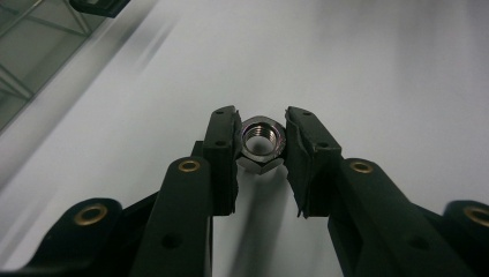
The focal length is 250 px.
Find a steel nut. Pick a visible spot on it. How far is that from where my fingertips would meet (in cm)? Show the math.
Where the fingertips would meet: pixel (266, 142), depth ≈ 11.2 cm
Steel nut: pixel (258, 162), depth ≈ 9.1 cm
Forward = object depth - fingertip depth = 9.1 - 11.2 = -2.1 cm
Right of the fingertips ≈ -0.5 cm
Down from the fingertips ≈ 0.7 cm
Straight-line distance = sqrt(forward^2 + right^2 + down^2) = sqrt((-2.1)^2 + (-0.5)^2 + 0.7^2) = 2.3 cm
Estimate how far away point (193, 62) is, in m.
0.143
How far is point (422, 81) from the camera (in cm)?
14.1
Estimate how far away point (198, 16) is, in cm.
16.1
